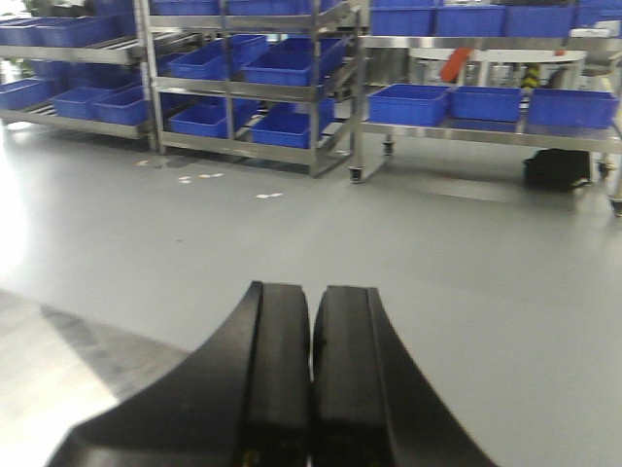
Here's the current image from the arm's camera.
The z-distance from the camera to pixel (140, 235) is 2.28 m.
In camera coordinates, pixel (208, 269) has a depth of 1.97 m.
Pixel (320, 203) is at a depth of 2.56 m.
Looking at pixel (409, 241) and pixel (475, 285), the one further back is pixel (409, 241).
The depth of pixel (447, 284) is 1.85 m.
